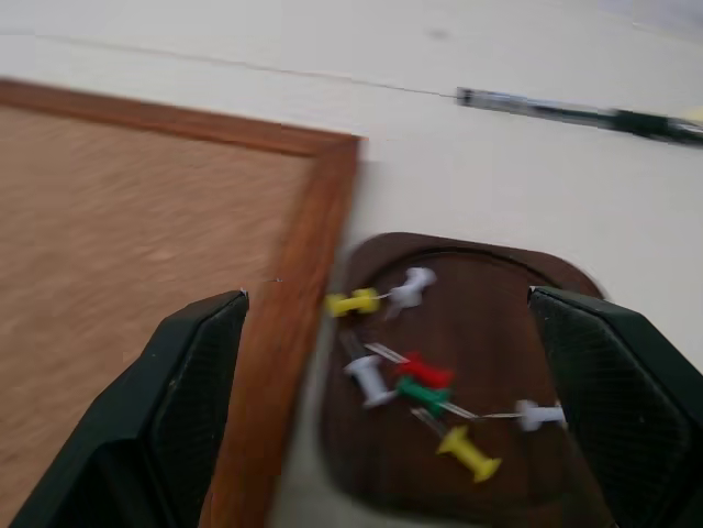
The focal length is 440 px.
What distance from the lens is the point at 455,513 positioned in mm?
105

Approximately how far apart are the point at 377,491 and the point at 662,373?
0.07m

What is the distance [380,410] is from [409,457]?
0.54 inches

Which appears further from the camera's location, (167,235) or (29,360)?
(167,235)

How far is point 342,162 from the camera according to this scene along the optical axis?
0.18 meters

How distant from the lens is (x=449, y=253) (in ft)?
0.51

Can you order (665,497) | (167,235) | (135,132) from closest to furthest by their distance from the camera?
(665,497) → (167,235) → (135,132)

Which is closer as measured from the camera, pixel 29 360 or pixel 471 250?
pixel 29 360

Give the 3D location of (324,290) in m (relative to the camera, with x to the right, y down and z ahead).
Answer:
(-0.007, 0.008, 0.138)

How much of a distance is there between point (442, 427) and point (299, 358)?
0.04 metres

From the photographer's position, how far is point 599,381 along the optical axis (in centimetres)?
7.5

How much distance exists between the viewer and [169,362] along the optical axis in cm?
6.6

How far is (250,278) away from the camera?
13.7 cm

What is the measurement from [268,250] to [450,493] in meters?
0.09

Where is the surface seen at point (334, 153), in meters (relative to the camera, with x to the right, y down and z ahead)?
(-0.004, -0.045, 0.177)

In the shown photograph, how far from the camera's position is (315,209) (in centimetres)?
15.5

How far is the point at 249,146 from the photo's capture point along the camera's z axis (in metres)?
0.18

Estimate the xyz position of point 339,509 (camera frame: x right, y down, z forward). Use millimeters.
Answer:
(-1, 61, 106)

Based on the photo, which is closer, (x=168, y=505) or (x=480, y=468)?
(x=168, y=505)

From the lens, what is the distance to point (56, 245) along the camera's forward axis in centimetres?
13.9

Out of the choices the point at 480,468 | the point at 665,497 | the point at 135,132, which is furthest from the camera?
the point at 135,132

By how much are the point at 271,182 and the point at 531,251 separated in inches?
3.94
